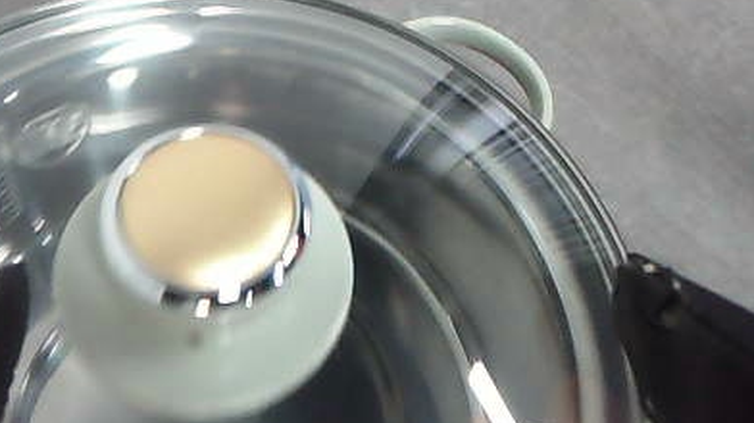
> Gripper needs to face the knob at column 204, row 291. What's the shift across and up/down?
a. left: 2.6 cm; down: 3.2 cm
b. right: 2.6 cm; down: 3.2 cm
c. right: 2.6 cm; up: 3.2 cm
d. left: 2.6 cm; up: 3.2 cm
a.
